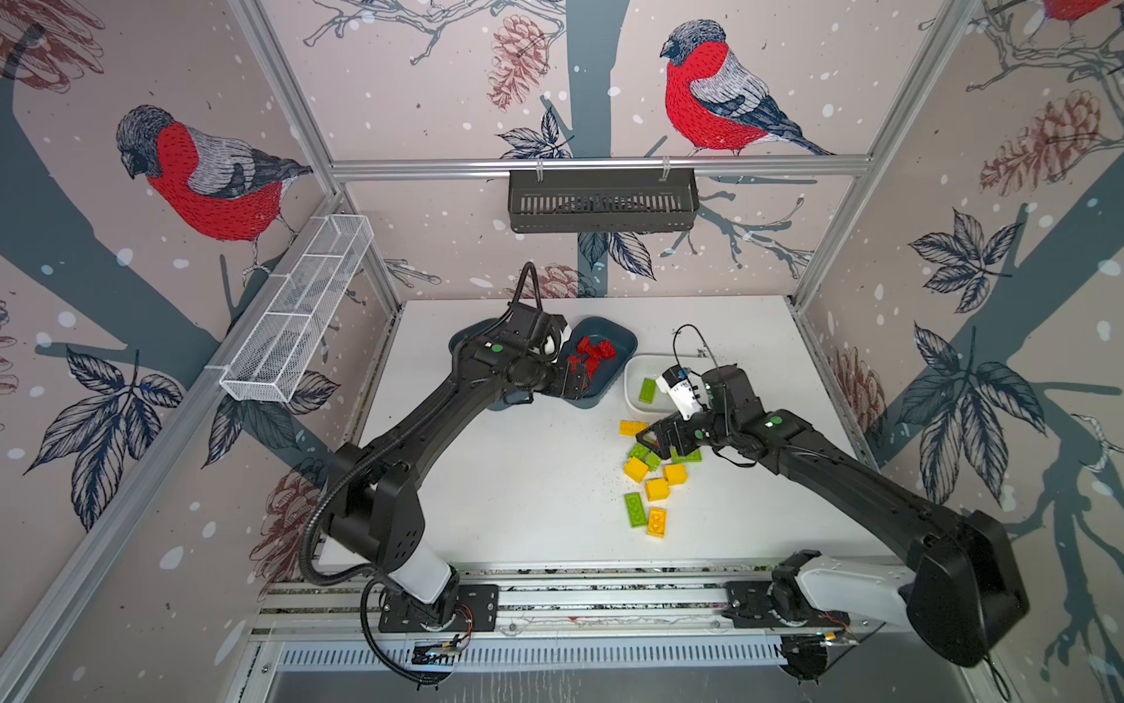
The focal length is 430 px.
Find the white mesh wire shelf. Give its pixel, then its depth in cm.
(297, 305), 81.0 cm
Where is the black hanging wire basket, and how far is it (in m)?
(540, 201), 0.974 m
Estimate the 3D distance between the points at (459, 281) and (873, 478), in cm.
107.3
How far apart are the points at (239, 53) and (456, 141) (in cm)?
38.3
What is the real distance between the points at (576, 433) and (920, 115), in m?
0.97
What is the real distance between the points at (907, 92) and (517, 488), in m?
1.12
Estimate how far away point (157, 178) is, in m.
0.60
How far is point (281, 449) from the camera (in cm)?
81.9
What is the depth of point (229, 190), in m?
0.72
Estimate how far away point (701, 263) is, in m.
1.22
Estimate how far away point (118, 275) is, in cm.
56.1
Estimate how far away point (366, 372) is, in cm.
116.3
